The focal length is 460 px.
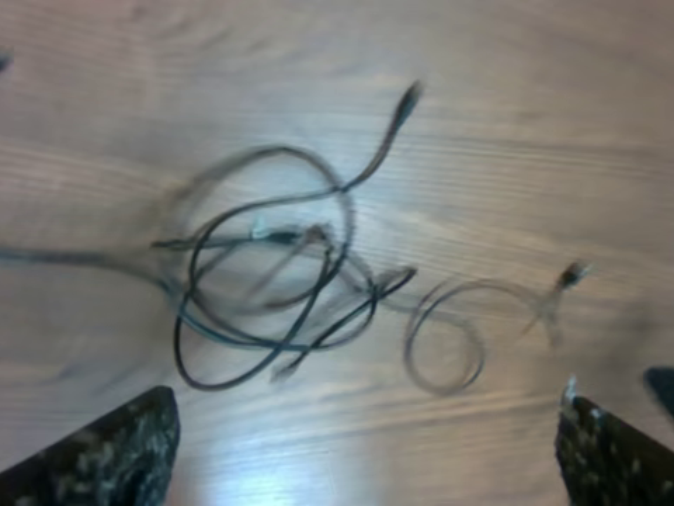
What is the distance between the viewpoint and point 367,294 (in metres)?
0.420

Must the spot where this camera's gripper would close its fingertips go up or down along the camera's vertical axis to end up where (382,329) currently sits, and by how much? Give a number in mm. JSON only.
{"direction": "down", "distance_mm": 38}

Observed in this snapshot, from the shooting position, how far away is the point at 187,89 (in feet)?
1.227

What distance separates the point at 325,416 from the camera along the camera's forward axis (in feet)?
1.373

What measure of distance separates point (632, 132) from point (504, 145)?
16.6cm

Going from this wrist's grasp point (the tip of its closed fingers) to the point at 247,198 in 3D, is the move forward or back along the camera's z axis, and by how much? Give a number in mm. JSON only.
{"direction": "forward", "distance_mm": 295}

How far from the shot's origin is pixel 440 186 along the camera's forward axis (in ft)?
1.408

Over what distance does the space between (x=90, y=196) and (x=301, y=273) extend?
0.569 feet

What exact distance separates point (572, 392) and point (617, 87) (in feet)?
1.106

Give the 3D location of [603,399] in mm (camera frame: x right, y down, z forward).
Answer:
(303, 167, 492)

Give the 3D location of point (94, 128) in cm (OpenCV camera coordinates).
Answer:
(-18.3, -9.5, 36.1)

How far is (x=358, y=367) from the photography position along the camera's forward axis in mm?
423

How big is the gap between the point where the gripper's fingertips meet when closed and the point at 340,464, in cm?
36.8

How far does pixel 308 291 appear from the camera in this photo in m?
0.407

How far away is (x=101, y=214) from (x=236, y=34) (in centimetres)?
17.9

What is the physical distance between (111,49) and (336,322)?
0.282 metres

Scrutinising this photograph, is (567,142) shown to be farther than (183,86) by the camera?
Yes

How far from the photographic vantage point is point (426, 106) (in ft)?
1.379

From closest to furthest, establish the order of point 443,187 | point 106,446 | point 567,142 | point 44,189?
point 106,446
point 44,189
point 443,187
point 567,142

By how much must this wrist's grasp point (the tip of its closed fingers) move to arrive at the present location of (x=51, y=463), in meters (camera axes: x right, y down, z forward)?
(-0.046, -0.005, -0.029)

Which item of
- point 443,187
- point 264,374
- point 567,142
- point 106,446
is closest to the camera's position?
point 106,446

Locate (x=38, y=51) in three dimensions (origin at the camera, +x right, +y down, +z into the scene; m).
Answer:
(-0.217, -0.148, 0.350)

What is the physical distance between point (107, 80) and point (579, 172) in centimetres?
44.6

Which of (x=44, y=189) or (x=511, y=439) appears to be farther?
(x=511, y=439)

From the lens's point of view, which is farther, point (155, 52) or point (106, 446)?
point (155, 52)

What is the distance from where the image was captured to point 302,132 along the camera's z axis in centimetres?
39.6

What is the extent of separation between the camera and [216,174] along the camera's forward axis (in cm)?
38.3
